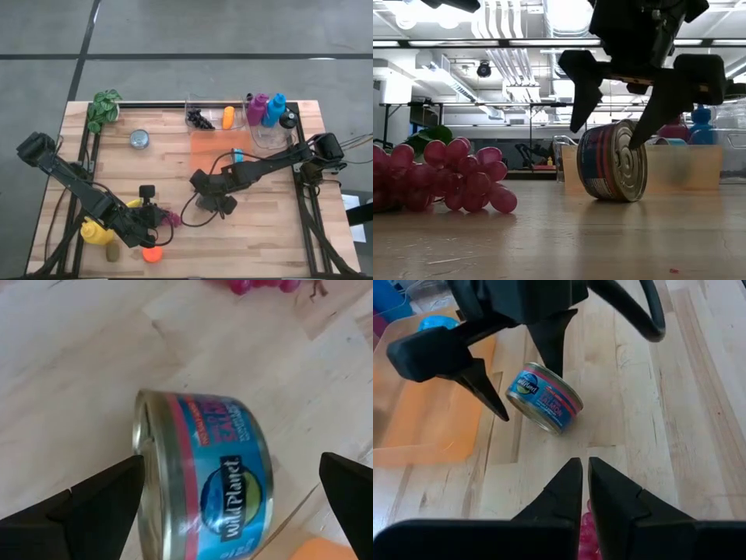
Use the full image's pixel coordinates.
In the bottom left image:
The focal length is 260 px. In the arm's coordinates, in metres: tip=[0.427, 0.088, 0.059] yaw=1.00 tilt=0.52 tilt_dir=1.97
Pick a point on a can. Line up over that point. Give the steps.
Can: at (200, 474)
Spot straight below the gripper: (239, 467)
Error right in the picture ≈ -0.021 m
Error up in the picture ≈ 0.000 m
Picture right, in the arm's axes = (cos(yaw), sin(yaw)) = (cos(1.00), sin(1.00)) = (0.540, 0.841)
Picture up, in the arm's axes = (-sin(yaw), cos(yaw)) = (-0.841, 0.540)
Move = error right × picture right + error up × picture up = -0.021 × (0.540, 0.841) + 0.000 × (-0.841, 0.540) = (-0.011, -0.018) m
Target = tip + move = (0.427, 0.088) + (-0.011, -0.018) = (0.416, 0.070) m
Distance to move = √((-0.011)² + (-0.018)²) = 0.021 m
Lined up already (within 0.02 m)? 0.021 ≥ 0.02, so no
